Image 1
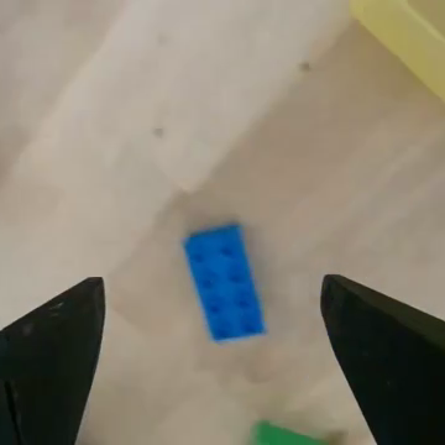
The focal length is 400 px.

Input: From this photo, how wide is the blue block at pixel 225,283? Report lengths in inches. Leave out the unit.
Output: 1.3
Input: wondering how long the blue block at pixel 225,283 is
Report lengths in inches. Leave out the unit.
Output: 2.6
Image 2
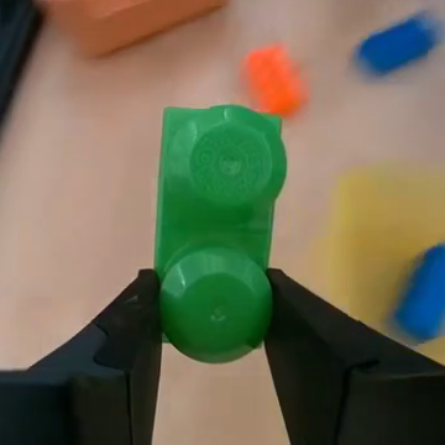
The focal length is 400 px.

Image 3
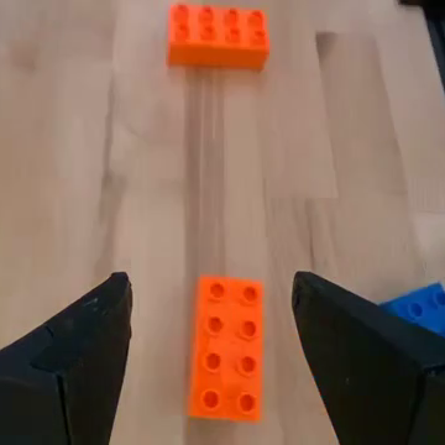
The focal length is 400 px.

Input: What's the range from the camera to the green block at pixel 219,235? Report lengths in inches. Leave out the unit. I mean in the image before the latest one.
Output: 3.7
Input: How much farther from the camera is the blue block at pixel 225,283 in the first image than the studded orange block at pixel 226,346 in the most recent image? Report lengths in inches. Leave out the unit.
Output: 1.8
